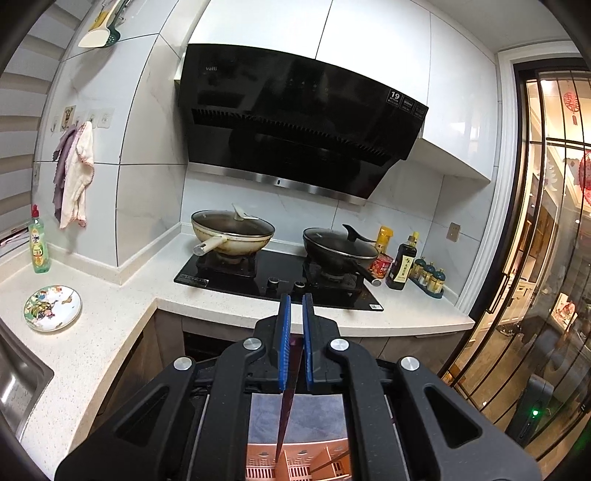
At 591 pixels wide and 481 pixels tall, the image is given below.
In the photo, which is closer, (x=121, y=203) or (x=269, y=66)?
(x=121, y=203)

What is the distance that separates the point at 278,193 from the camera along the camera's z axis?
109.9cm

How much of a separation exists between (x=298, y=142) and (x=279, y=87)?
277 millimetres

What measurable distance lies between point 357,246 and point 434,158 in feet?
1.968

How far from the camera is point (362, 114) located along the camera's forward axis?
67.9 centimetres

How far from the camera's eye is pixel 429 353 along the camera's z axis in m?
0.813

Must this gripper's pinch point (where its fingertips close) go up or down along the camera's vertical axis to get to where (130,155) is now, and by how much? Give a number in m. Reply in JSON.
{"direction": "up", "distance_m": 0.273}

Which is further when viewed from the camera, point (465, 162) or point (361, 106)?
point (465, 162)

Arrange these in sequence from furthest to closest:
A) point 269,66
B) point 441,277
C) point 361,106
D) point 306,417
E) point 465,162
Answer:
1. point 441,277
2. point 465,162
3. point 361,106
4. point 269,66
5. point 306,417

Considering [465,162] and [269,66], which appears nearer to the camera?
[269,66]

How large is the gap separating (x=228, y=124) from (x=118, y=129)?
0.464 m

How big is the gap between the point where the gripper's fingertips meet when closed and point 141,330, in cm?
55.1

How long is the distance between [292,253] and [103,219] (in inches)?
34.25

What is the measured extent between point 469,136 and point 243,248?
1059 millimetres

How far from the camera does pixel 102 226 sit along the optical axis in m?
0.479

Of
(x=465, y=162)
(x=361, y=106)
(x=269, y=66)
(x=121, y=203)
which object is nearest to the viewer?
(x=121, y=203)

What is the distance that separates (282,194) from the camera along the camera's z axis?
1101 mm

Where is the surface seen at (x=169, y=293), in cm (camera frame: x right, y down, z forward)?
(-37.9, 16.1, 59.1)

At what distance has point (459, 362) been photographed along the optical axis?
866 mm

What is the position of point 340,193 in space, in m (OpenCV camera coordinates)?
(0.212, -0.224, 1.065)

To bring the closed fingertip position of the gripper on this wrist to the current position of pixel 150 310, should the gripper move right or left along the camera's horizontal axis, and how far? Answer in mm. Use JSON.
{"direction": "left", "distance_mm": 403}

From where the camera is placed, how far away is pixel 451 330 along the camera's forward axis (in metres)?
0.766

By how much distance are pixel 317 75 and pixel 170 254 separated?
33.85 inches

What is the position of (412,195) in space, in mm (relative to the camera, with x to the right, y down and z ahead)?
(678, -262, 1189)

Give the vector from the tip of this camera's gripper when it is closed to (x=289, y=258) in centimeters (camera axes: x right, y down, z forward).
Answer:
(-3.3, 5.4, 96.5)

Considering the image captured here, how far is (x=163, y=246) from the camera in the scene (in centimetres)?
85.9

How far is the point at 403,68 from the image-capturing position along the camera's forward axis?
599mm
